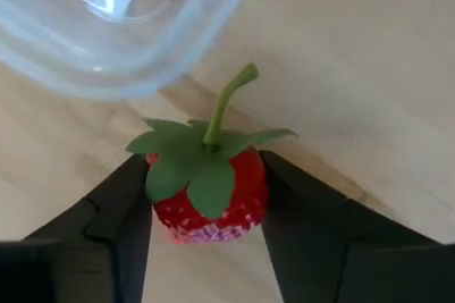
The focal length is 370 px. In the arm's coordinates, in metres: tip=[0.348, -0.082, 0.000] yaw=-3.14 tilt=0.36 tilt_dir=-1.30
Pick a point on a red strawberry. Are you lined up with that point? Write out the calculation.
Red strawberry: pixel (211, 196)
Where the gripper would land: (211, 171)
Offset right in the picture ~ 0.000 m
Offset up in the picture ~ -0.002 m
Picture right, in the arm's axes = (cos(yaw), sin(yaw)) = (cos(-3.14), sin(-3.14)) = (-1.000, -0.002)
Picture up, in the arm's axes = (-sin(yaw), cos(yaw)) = (0.002, -1.000)
Move = offset right * picture right + offset up * picture up = 0.000 * (-1.000, -0.002) + (-0.002) * (0.002, -1.000) = (0.000, 0.002) m
New position = tip + move = (0.348, -0.082) + (0.000, 0.002) = (0.348, -0.080) m
Length of the move = sqrt(0.000**2 + 0.002**2) = 0.002 m
Lined up (within 0.02 m)? 0.002 < 0.02, so yes
